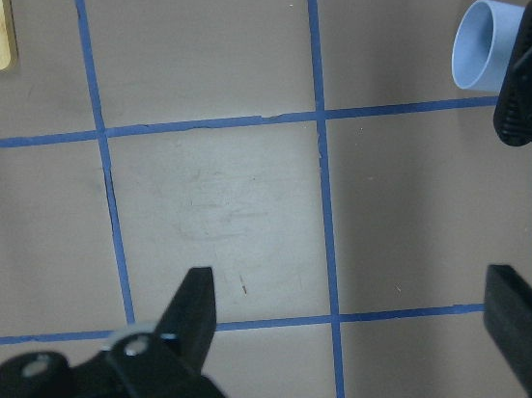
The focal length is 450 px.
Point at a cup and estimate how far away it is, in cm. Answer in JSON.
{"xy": [496, 39], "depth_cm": 36.7}
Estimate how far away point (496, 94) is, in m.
0.479
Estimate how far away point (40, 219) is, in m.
0.506
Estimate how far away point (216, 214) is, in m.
0.504
